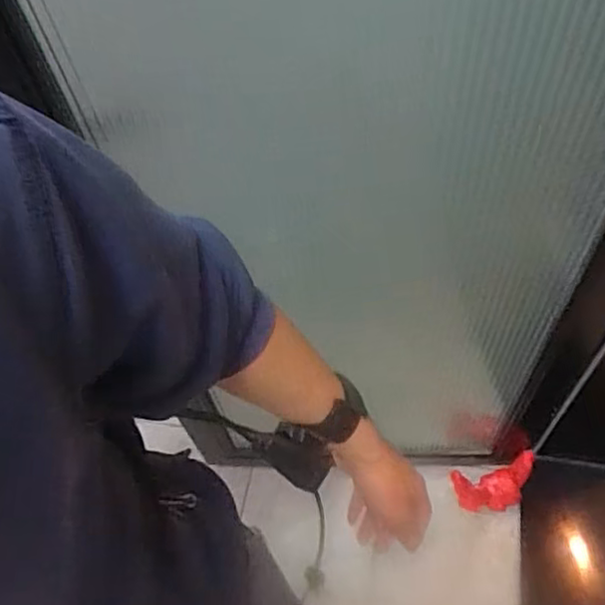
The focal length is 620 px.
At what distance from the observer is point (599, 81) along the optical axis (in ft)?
1.767

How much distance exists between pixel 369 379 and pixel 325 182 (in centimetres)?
58.6

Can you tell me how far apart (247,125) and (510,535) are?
1116mm

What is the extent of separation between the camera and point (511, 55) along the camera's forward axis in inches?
21.34

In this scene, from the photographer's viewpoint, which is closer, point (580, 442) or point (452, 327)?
point (452, 327)

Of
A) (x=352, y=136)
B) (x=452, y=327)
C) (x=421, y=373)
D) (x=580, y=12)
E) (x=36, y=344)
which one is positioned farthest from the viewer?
(x=421, y=373)

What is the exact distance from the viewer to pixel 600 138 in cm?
59.3

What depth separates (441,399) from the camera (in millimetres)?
1228

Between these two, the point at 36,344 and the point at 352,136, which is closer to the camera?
the point at 36,344

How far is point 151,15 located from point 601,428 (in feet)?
4.255

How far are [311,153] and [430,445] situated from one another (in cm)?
85.8

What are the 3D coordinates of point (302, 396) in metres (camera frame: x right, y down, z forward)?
(0.001, 0.076, 0.528)

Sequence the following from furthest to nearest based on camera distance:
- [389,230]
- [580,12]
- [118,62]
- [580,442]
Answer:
[580,442] → [389,230] → [118,62] → [580,12]

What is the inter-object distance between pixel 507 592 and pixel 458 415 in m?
0.391

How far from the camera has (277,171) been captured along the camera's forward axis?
0.744m

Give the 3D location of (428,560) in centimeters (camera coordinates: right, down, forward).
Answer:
(27.7, 55.3, 139.6)

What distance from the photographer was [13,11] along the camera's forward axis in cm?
49.6

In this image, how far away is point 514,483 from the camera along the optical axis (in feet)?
4.425

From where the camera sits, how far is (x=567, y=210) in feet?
2.304

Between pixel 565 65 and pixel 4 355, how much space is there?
51.8 centimetres

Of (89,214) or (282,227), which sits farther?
(282,227)

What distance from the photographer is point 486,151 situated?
646 millimetres

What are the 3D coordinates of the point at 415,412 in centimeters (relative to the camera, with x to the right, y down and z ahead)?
(23.3, 21.9, 128.4)
